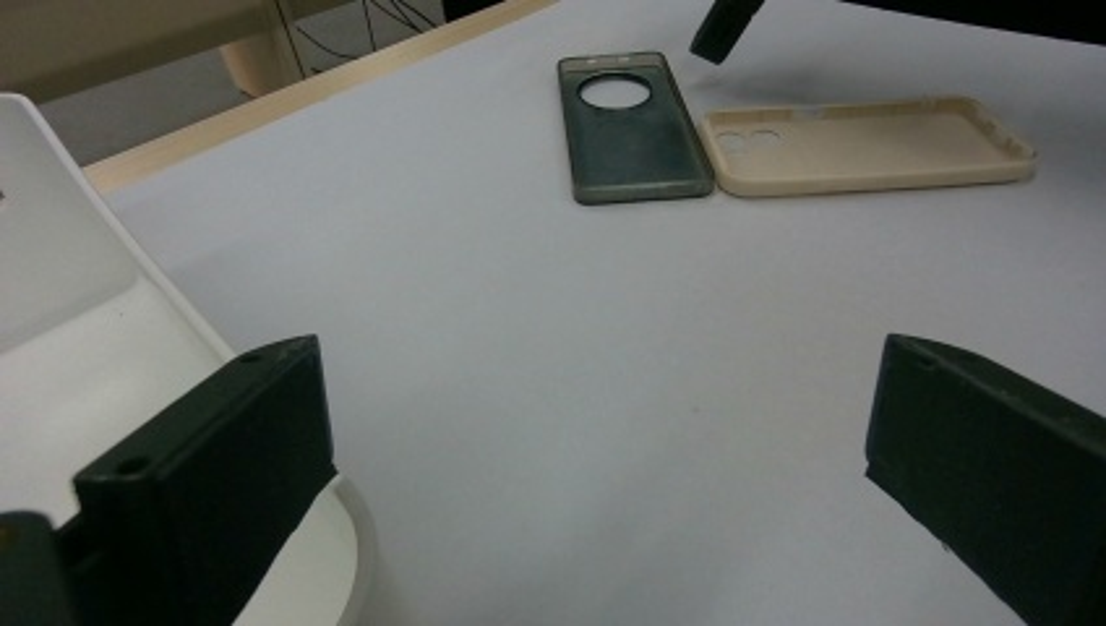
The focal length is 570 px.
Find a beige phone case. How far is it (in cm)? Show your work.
Position in the image: (789, 149)
Edge pixels: (709, 155), (1017, 137)
Size in pixels = √((1017 − 709)² + (155 − 137)²) = 309 px
Real size ≈ 17.8 cm
Depth = focal length × real size / size in pixels = 570 × 17.8 / 309 = 32.8 cm
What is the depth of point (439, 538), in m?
0.186
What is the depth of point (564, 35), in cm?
48.2
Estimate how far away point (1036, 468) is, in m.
0.065
